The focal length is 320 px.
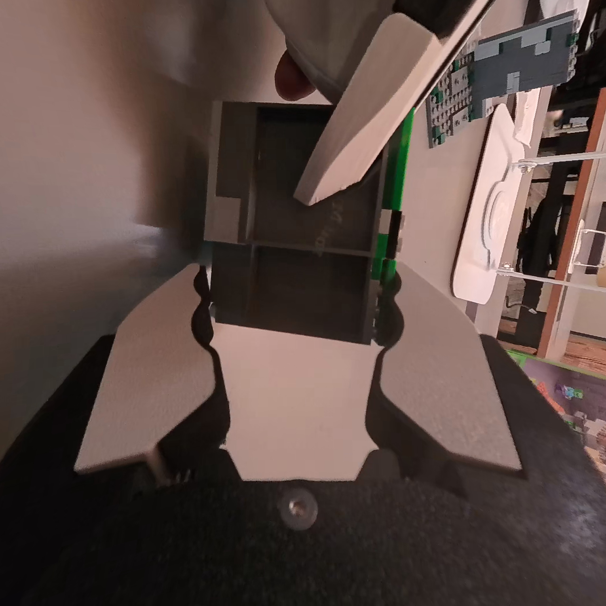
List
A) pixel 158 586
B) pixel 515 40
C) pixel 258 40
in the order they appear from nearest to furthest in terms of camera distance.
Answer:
pixel 158 586
pixel 258 40
pixel 515 40

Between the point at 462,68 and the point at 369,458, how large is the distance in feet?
1.084

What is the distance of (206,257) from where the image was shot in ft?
0.484

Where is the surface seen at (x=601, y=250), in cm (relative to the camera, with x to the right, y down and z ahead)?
(131.0, -23.7, 141.3)

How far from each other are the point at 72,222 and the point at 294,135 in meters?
0.083

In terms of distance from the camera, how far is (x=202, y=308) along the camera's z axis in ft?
0.324

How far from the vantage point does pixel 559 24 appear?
23.0 cm

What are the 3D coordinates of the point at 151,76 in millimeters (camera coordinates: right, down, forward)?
(-57, -85, 113)

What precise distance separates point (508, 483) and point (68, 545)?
2.87 inches

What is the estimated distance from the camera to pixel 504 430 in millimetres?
67

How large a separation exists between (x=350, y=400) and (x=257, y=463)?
0.095 m

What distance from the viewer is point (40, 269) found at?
4.15 inches

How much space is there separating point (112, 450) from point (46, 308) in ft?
0.247

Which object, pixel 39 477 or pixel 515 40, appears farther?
pixel 515 40

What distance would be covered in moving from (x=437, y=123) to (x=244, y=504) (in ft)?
0.996

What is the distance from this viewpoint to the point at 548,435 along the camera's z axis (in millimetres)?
67

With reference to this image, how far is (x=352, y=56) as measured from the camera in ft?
0.274

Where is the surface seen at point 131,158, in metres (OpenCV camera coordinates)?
(-0.065, -0.055, 0.116)

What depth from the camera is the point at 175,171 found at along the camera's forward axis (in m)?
0.128

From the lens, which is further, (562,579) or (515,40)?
(515,40)

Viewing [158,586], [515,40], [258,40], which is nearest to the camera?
[158,586]

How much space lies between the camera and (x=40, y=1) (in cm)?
8.9

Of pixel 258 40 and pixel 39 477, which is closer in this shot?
pixel 39 477
